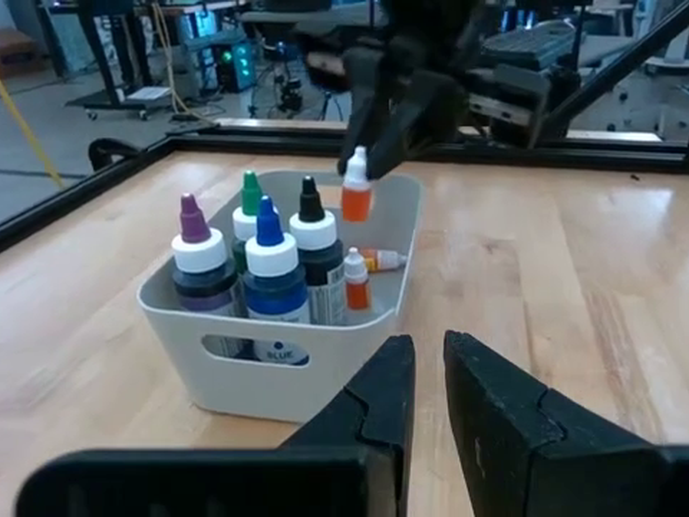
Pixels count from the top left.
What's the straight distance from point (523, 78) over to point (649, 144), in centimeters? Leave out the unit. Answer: 46.2
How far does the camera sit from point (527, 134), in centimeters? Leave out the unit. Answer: 29.0
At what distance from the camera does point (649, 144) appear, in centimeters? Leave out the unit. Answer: 60.7
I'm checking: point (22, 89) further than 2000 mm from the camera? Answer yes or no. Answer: yes
